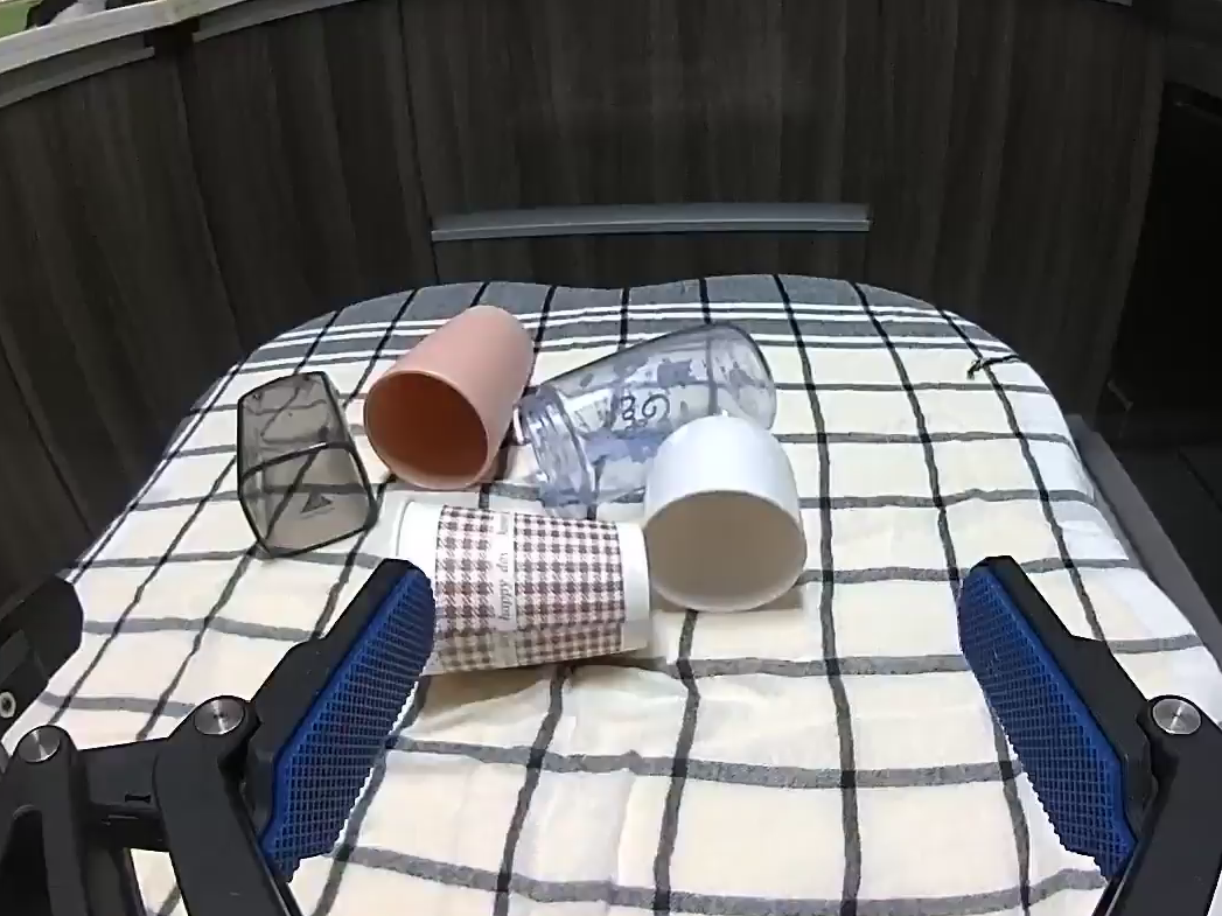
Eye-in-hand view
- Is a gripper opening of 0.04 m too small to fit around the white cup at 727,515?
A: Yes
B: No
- A
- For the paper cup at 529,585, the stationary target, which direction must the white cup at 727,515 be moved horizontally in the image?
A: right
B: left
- B
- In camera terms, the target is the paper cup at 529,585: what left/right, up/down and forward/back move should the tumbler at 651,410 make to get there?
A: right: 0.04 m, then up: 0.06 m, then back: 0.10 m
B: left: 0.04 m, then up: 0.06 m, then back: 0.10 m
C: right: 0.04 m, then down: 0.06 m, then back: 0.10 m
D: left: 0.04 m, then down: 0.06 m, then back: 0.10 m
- D
